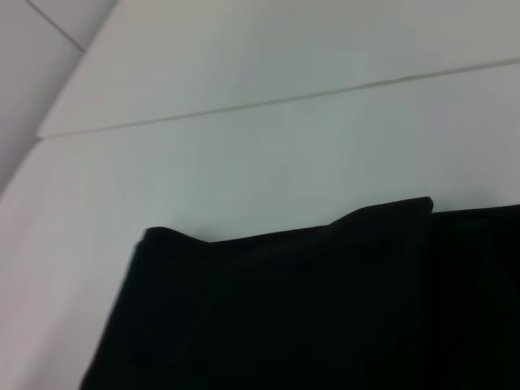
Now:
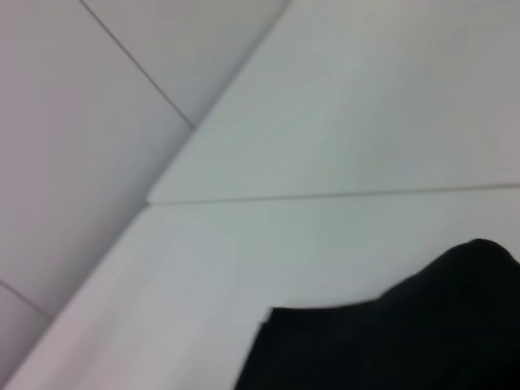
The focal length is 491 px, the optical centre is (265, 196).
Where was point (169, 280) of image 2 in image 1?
[63, 217]
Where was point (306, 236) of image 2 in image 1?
[195, 159]
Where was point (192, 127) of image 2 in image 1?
[82, 51]
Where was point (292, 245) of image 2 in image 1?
[182, 169]
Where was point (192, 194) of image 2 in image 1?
[84, 124]
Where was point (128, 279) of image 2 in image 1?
[23, 220]
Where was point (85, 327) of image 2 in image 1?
out of view
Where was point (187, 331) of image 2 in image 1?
[82, 266]
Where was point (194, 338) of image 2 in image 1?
[89, 271]
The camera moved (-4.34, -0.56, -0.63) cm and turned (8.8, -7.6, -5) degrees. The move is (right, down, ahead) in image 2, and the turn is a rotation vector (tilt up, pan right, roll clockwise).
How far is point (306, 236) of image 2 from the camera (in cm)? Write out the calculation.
Same point in image 1: (195, 159)
Lens distortion: small
With the camera's turn undone = (195, 159) rotated by (-8.8, 7.6, 5) degrees = (261, 231)
Parallax in x = 261 - 306 = -45 px
Pixels from centre = 261 - 265 = -4 px
Depth = (focal length · move right - pixels from centre · move ahead) / parallax = (491 · (-4.34) - (-4) · (-0.63)) / (-45) = (-2130.94 - 2.52) / (-45) = -2133.46 / (-45) = 47.4 cm
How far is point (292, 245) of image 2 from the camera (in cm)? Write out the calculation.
Same point in image 1: (182, 169)
Lens distortion: small
With the camera's turn undone = (182, 169) rotated by (-8.8, 7.6, 5) degrees = (247, 240)
Parallax in x = 247 - 292 = -45 px
Pixels from centre = 247 - 265 = -18 px
Depth = (focal length · move right - pixels from centre · move ahead) / parallax = (491 · (-4.34) - (-18) · (-0.63)) / (-45) = (-2130.94 - 11.34) / (-45) = -2142.28 / (-45) = 47.6 cm
